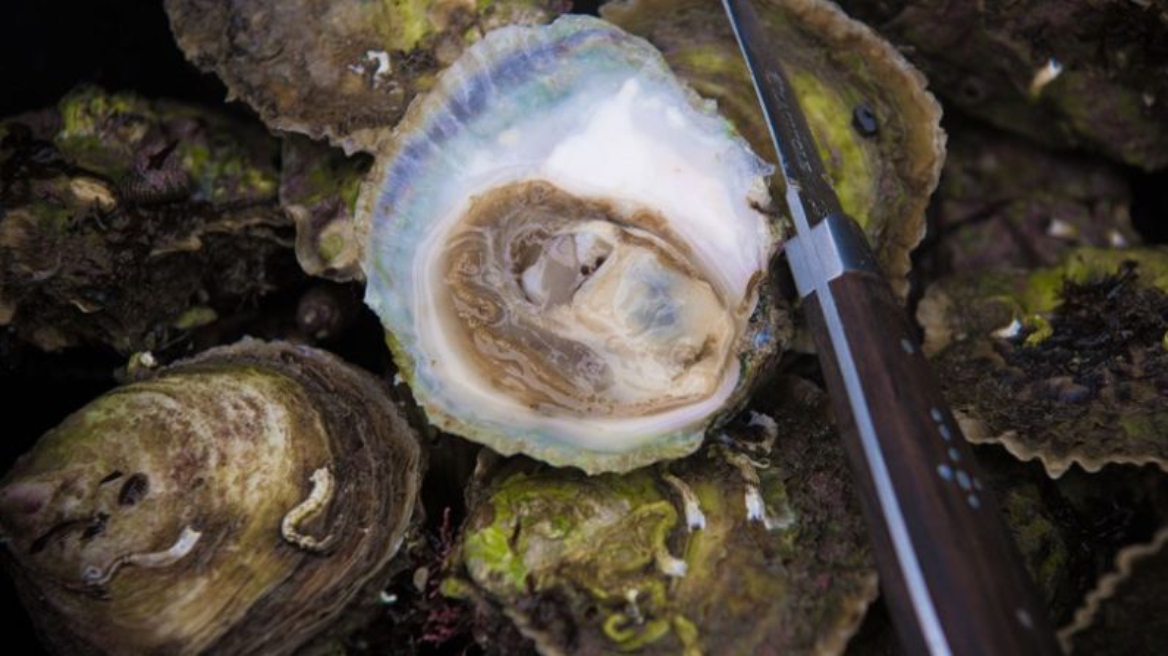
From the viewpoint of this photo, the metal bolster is 21.6 centimetres away.
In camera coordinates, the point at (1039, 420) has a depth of 24.0 centimetres.
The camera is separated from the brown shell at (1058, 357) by 25.4 centimetres.
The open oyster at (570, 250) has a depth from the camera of 26.2 centimetres.
